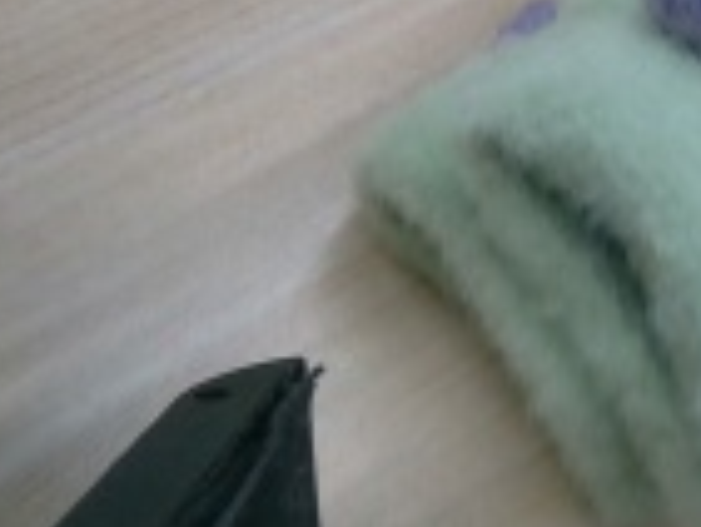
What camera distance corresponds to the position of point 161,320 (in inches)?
5.18

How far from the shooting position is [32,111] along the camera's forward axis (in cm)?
14.2

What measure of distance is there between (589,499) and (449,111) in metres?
0.049

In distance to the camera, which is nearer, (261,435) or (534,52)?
(261,435)

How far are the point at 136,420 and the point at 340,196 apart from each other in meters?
0.040

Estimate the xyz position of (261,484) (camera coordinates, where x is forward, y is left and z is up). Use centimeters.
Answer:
(8.3, 0.6, -1.7)

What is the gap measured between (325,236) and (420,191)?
0.67 inches

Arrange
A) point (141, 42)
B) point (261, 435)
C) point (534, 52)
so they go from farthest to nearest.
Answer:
point (141, 42) → point (534, 52) → point (261, 435)

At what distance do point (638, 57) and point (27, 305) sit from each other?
0.242 ft

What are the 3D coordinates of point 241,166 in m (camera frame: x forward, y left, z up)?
(0.145, 0.013, 0.012)

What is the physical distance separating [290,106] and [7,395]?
0.053m

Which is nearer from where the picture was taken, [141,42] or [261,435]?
[261,435]

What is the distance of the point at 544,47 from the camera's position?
0.126 meters

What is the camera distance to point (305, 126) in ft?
0.491

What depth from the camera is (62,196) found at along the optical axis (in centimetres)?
13.7

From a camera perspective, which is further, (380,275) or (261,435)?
(380,275)

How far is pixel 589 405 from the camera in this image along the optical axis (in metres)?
0.122

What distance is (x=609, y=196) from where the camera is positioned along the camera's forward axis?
0.114 meters

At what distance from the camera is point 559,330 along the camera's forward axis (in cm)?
12.3

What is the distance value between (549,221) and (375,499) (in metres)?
0.038

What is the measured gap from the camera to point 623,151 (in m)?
0.114

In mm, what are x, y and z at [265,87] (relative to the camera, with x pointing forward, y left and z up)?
(152, 10, 23)

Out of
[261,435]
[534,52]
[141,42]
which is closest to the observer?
[261,435]
